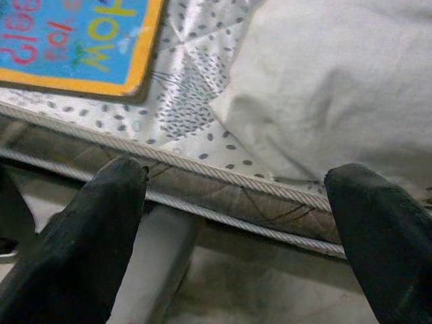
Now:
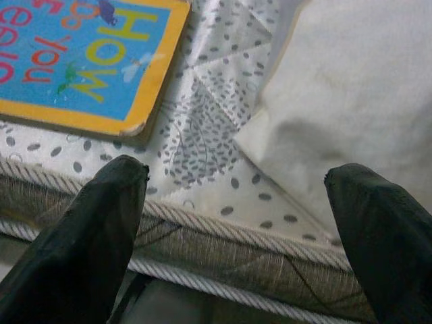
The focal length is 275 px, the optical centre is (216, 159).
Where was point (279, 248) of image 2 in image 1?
[236, 182]
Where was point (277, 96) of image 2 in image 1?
[236, 76]
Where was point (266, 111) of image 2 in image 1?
[230, 87]
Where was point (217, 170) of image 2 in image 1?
[198, 127]
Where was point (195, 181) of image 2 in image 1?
[182, 135]
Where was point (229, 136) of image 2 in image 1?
[209, 102]
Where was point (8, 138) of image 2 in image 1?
[49, 102]
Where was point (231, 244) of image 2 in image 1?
[205, 178]
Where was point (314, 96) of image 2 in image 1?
[257, 79]
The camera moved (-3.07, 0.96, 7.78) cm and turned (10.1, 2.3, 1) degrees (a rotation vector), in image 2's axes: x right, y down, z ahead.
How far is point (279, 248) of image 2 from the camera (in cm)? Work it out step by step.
In image 1: (236, 182)
Lens distortion: small
Without the rotation = (236, 182) rotated by (-10.1, -2.3, -1) degrees = (226, 232)
Parallax in x = 226 - 279 = -53 px
Pixels from centre = 226 - 216 = 10 px
Depth = (focal length * move right - pixels from centre * move ahead) / parallax = (275 * (-3.07) - 10 * 7.78) / (-53) = (-844.25 - 77.8) / (-53) = -922.05 / (-53) = 17.4 cm
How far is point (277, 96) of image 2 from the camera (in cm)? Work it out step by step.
In image 1: (236, 76)
Lens distortion: small
Without the rotation = (236, 76) rotated by (-10.1, -2.3, -1) degrees = (223, 127)
Parallax in x = 223 - 277 = -54 px
Pixels from centre = 223 - 216 = 7 px
Depth = (focal length * move right - pixels from centre * move ahead) / parallax = (275 * (-3.07) - 7 * 7.78) / (-54) = (-844.25 - 54.46) / (-54) = -898.71 / (-54) = 16.6 cm
